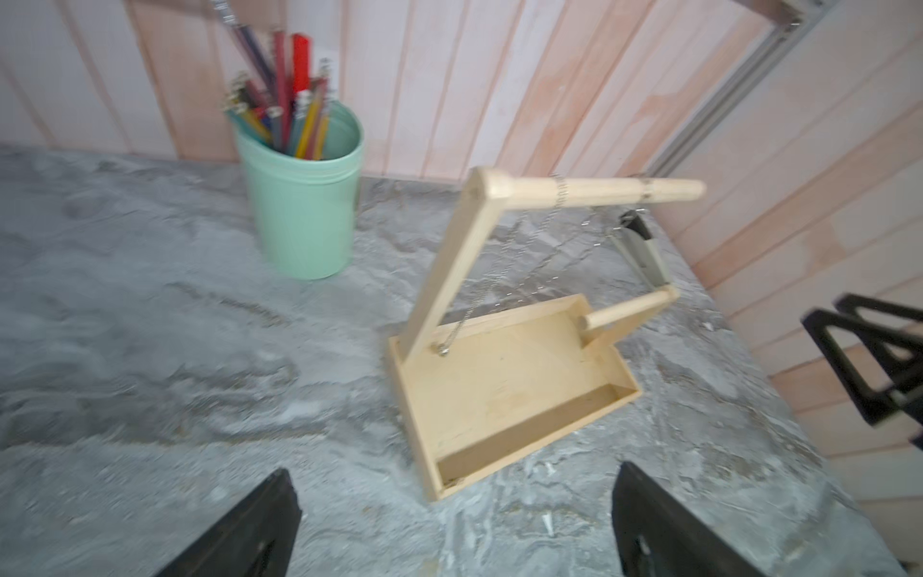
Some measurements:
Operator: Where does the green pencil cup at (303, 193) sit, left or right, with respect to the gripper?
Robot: left
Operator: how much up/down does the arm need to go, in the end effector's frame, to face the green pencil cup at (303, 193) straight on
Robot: up 35 mm
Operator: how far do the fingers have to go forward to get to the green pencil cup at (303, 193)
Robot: 224 mm
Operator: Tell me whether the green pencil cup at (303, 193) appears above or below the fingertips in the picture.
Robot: above
